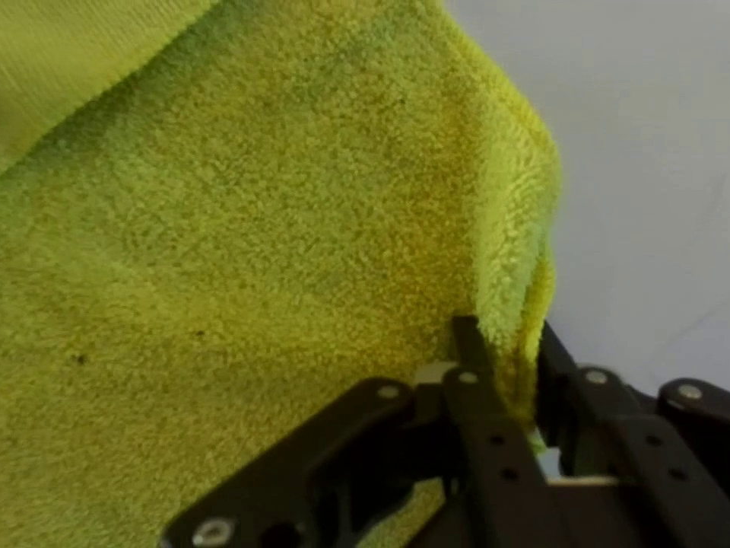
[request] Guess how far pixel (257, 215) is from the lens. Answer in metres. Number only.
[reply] 0.172
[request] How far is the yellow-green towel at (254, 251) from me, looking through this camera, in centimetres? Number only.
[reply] 17.3
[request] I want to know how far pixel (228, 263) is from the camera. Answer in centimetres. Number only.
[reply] 17.5
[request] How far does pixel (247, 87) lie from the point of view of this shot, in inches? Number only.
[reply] 6.7
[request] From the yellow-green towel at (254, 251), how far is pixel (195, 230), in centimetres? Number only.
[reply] 1.9
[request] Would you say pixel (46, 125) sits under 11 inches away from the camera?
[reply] yes
